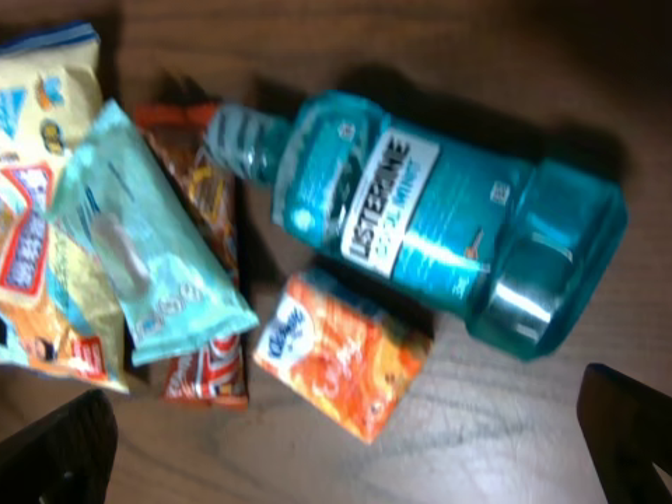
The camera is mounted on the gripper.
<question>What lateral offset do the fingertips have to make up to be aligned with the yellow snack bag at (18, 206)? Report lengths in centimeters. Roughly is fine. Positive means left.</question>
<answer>+20</answer>
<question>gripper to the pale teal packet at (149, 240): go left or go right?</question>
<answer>left</answer>
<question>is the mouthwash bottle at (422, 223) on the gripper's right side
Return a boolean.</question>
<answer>True</answer>
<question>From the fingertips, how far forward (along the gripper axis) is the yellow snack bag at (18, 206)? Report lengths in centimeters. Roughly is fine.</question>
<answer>19</answer>
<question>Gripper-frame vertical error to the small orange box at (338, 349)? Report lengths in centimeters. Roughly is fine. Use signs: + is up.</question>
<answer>-6</answer>
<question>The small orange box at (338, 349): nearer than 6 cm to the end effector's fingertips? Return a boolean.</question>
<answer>False</answer>
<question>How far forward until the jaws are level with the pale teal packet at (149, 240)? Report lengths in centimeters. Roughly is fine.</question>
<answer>13</answer>
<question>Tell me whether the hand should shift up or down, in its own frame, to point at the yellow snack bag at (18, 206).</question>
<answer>down</answer>
